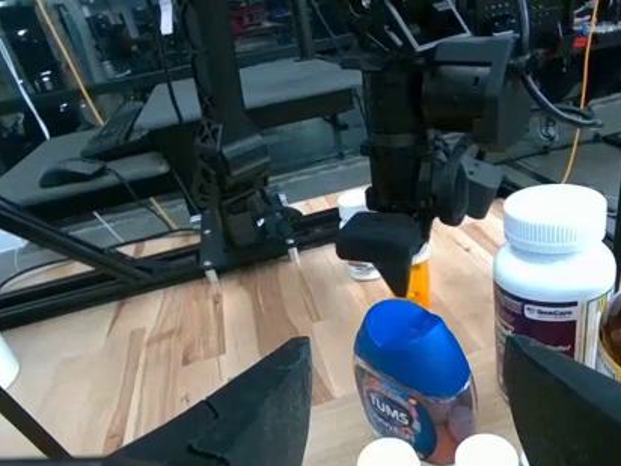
What's the distance from my viewpoint to the white cap seen at (556,213)? Roughly is fine.
24 centimetres

Width across the white cap seen at (556,213), please. Roughly is fine.
5 centimetres

Measure the white bottle seen at (552,261) to the blue-capped bottle seen at (412,370), straight line. Roughly is fine.
9 centimetres

